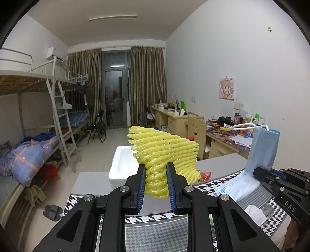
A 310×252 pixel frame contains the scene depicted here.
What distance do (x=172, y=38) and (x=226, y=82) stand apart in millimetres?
2558

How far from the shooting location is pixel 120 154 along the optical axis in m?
0.340

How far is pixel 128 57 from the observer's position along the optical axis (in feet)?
10.628

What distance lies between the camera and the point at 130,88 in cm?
345.3

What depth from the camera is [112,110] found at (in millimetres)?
3694

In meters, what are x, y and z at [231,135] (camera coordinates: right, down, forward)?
(0.744, 0.006, 1.005)

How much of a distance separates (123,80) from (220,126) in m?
3.284

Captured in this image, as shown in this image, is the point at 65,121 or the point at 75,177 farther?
the point at 65,121

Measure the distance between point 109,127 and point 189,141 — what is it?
13.227 feet

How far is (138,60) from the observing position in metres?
3.221

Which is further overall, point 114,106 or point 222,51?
point 114,106

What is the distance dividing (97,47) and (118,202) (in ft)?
14.137

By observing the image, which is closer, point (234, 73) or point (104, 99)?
point (234, 73)

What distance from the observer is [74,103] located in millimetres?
3070

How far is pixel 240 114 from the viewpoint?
106.4 centimetres

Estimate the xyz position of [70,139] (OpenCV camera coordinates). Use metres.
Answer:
(-1.850, 0.105, 2.087)

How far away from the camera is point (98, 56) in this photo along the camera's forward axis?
9.271 feet
